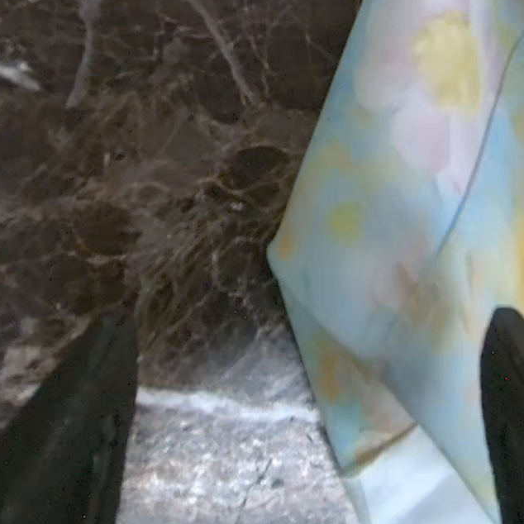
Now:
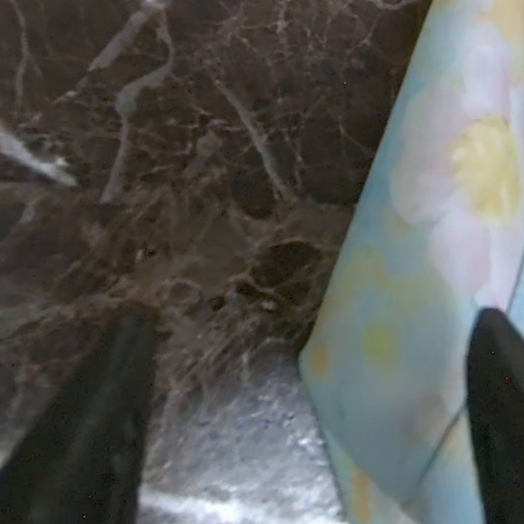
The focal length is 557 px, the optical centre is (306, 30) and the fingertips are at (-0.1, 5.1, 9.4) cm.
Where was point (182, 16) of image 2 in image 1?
out of view
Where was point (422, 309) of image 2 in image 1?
[385, 188]
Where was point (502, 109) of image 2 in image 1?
[462, 8]
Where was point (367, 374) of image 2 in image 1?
[332, 251]
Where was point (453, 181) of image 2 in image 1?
[414, 71]
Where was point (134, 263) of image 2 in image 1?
[101, 166]
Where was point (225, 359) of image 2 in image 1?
[195, 258]
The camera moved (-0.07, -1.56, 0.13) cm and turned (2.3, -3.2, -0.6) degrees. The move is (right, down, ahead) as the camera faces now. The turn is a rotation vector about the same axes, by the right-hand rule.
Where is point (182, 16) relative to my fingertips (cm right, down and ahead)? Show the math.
In image 1: out of view, so can't triangulate
Estimated depth ~ 13.6 cm
Right of the camera = (x - centre x) * depth / focal length = (182 - 306) * 13.6 / 557 = -3.0 cm
Down from the camera = (y - centre y) * depth / focal length = (16 - 30) * 13.6 / 557 = -0.3 cm
From the fingertips = (right, down, depth) - fingertips = (-3.0, -0.3, 13.6) - (-0.1, 5.1, 9.4) = (-2.9, -5.4, 4.2) cm
Between the fingers? no
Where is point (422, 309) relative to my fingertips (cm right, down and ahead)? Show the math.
In image 1: (385, 188)
Lens distortion: small, but non-square pixels can throw off triangulation
Estimated depth ~ 10.1 cm
Right of the camera ~ 2.1 cm
Down from the camera ~ 4.7 cm
From the fingertips = (right, down, depth) - fingertips = (2.1, 4.7, 10.1) - (-0.1, 5.1, 9.4) = (2.2, -0.4, 0.7) cm
Between the fingers? maybe
